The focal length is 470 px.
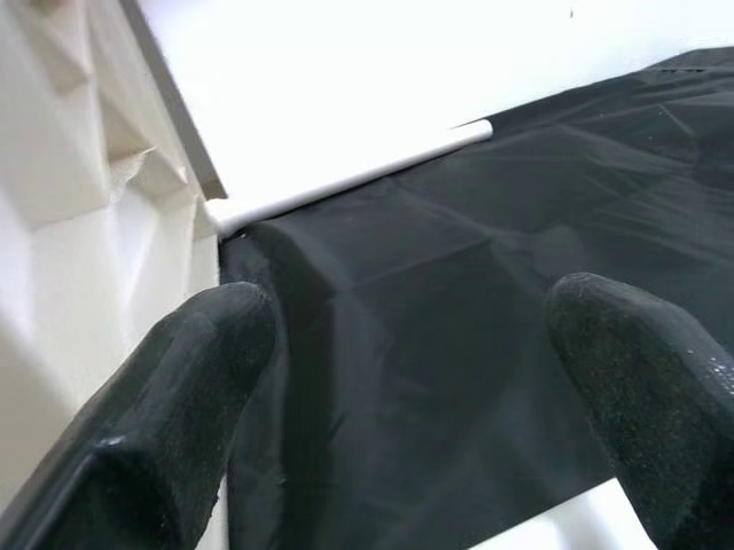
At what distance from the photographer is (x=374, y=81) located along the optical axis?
23.90 inches

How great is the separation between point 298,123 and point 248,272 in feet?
0.806

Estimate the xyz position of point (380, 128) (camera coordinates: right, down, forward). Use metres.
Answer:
(0.014, -0.197, 0.633)

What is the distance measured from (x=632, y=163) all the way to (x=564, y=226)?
13.3cm

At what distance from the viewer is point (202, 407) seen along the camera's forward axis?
0.068 metres

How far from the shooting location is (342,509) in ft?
0.663

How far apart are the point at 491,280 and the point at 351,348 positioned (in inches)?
4.33

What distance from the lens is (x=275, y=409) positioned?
271 mm

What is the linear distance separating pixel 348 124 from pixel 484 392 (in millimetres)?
470

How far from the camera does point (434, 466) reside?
0.682 feet

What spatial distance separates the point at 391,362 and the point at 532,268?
125mm

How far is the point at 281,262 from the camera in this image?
45.0 cm

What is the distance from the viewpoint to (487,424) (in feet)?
0.719

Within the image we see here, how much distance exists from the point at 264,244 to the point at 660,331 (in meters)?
0.463

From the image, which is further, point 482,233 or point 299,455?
point 482,233

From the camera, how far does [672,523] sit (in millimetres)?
66

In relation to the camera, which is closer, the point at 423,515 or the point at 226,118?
the point at 423,515

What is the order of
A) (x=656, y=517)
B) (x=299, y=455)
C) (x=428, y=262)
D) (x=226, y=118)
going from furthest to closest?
(x=226, y=118) > (x=428, y=262) > (x=299, y=455) > (x=656, y=517)

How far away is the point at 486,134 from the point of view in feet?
2.022

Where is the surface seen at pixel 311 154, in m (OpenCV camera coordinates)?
(-0.078, -0.159, 0.621)

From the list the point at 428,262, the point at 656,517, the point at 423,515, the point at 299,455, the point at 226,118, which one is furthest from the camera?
the point at 226,118

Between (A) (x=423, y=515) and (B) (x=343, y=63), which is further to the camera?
(B) (x=343, y=63)

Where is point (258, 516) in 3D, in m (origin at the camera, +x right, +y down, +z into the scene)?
(-0.050, 0.111, 0.209)
